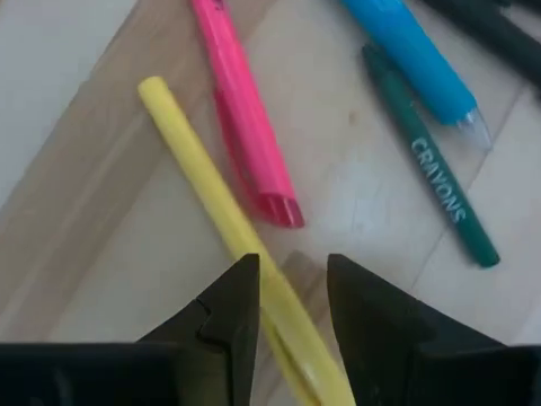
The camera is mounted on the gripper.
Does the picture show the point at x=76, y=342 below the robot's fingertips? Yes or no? Yes.
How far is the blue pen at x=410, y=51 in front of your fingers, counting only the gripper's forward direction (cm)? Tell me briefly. Estimated 3.5 centimeters.
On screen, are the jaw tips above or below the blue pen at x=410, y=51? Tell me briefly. In the image, the jaw tips are below the blue pen at x=410, y=51.
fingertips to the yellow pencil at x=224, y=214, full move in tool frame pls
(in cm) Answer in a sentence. Head 2.1 centimeters to the left, 1.1 centimeters up and 1.4 centimeters forward.
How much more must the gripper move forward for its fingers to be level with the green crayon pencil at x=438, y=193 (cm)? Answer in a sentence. The green crayon pencil at x=438, y=193 is 2.5 centimeters ahead.
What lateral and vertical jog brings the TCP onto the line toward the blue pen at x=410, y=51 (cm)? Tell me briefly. 4.0 centimeters to the right and 6.1 centimeters up.
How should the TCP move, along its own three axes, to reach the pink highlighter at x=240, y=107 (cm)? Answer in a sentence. In the gripper frame, the offset from the fingertips to the pink highlighter at x=240, y=107 is 1.6 centimeters to the left, 4.4 centimeters up and 2.5 centimeters forward.
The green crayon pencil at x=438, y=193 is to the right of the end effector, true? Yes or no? Yes.
